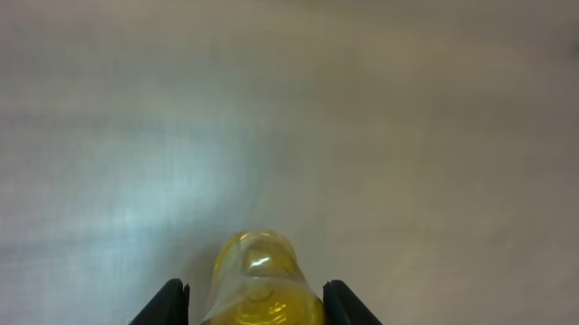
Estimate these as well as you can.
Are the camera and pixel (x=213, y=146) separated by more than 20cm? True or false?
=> true
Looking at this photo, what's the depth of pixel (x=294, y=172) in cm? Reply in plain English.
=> The camera is separated from pixel (x=294, y=172) by 35.5cm.
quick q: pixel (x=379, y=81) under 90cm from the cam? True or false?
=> true
